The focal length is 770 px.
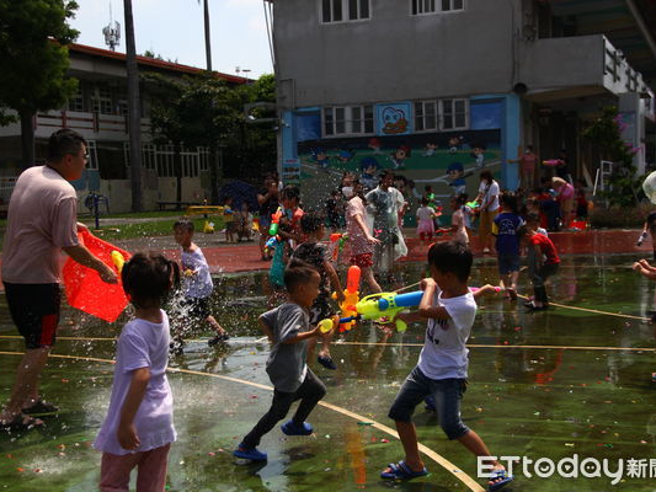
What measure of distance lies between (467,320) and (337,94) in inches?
984

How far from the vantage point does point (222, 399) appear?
20.9ft

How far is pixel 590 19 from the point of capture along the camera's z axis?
98.3 feet

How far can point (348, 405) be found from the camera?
6.05 m

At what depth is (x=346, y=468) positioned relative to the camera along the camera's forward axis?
15.6 feet

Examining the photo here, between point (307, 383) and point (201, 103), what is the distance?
39.2 meters

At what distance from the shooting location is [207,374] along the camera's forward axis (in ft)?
23.7

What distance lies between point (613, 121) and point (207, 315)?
1928 centimetres

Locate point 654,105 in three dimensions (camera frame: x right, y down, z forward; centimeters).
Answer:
(1671, -722, 3922)

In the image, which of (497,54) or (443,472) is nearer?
(443,472)

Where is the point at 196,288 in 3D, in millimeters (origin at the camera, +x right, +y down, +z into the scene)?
(-1443, 465, 8414)

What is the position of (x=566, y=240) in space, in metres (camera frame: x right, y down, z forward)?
(5.57, -0.13, 17.88)

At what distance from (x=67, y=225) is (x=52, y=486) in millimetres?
1937

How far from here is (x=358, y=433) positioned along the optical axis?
5.37m

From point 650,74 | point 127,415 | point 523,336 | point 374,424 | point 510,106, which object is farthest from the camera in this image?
point 650,74

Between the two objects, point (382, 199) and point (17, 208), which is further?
point (382, 199)

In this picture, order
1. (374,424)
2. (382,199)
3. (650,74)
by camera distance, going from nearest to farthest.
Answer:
1. (374,424)
2. (382,199)
3. (650,74)

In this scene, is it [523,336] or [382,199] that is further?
[382,199]

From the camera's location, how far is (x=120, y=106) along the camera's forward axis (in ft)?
149

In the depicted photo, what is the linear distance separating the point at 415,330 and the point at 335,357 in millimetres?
1638

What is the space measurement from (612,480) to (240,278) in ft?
35.1

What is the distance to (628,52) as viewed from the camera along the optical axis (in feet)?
122

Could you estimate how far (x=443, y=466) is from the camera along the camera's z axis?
4.71m
